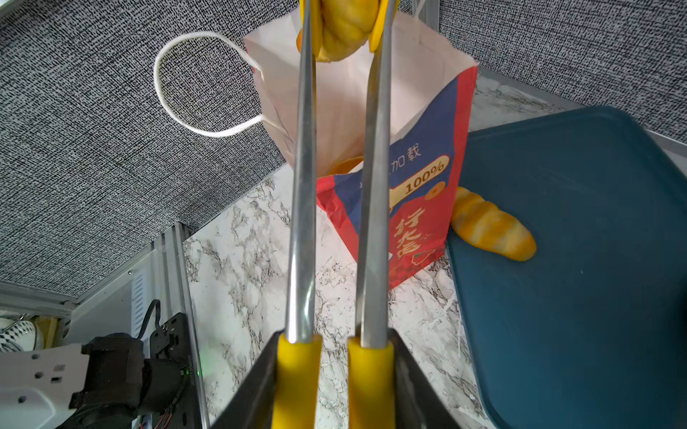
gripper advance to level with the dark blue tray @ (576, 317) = 123 mm.
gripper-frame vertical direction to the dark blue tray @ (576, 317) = Down.
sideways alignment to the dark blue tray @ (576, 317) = Right: 260 mm.
